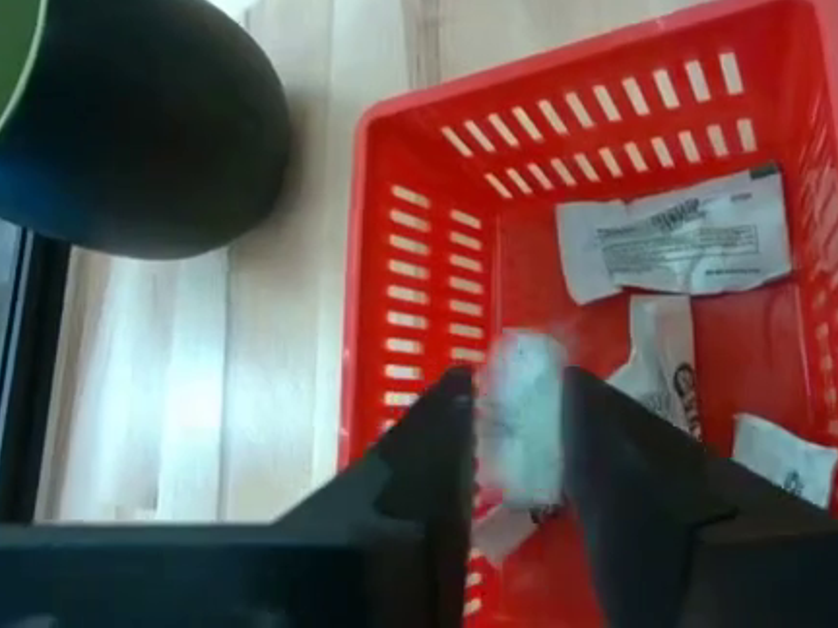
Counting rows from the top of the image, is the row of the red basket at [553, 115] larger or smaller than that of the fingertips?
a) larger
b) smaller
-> b
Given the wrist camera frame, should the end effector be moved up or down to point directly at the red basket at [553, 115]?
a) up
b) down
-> a
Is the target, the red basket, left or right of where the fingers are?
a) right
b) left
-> a
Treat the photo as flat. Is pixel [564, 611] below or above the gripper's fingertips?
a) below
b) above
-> a
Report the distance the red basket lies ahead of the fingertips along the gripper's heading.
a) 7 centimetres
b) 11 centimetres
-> a
